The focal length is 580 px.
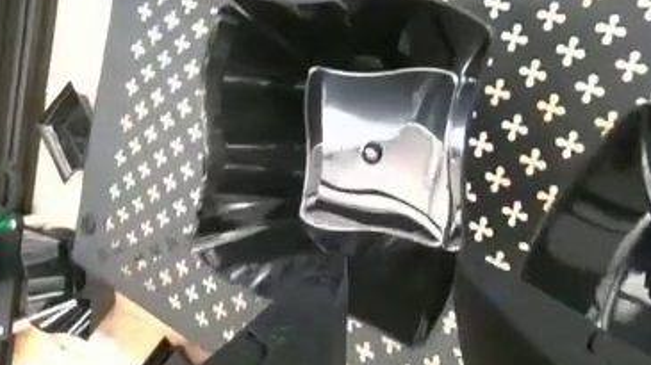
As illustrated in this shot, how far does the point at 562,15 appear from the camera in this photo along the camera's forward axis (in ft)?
0.501

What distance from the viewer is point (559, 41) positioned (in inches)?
6.05

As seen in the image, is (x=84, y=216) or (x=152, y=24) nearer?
(x=152, y=24)

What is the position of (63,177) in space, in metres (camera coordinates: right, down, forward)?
(-0.226, -0.005, 0.510)

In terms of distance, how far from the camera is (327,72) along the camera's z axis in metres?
0.177

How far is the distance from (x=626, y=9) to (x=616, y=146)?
1.54 inches

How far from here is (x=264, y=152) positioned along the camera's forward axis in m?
0.185

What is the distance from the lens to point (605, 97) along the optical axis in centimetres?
14.9

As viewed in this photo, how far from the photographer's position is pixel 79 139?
48.9 cm

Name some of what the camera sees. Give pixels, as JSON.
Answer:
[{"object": "fluted plate", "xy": [352, 162]}]

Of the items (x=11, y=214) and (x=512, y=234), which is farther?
(x=11, y=214)

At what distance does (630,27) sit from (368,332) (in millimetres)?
123

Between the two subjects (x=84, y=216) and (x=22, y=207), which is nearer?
(x=84, y=216)

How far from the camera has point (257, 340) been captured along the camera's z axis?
2.83 inches

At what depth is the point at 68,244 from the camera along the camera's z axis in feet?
1.585

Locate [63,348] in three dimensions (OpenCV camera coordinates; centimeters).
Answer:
(-23.8, 15.1, 53.7)

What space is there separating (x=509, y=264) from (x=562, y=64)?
0.059m
